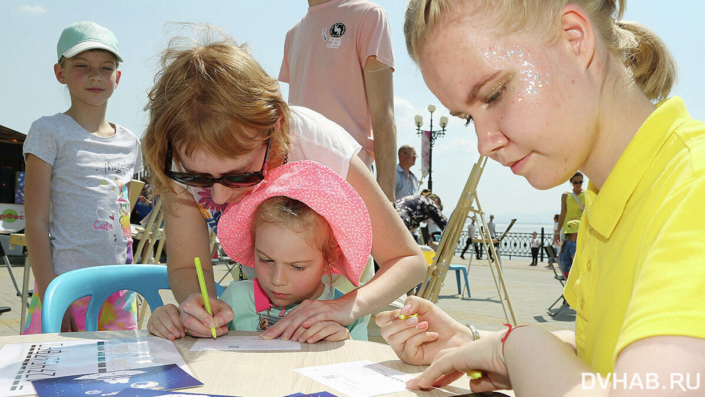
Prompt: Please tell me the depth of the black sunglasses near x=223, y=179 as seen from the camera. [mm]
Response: approx. 1546 mm

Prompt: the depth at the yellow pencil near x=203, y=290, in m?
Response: approx. 1.469 m

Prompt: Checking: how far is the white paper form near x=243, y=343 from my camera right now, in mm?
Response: approx. 1408 mm

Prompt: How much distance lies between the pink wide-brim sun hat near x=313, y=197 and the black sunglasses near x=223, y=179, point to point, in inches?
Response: approx. 6.8 in

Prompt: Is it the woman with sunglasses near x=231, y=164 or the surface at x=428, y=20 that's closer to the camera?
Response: the surface at x=428, y=20

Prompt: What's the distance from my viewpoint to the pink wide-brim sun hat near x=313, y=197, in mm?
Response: approx. 1555 mm

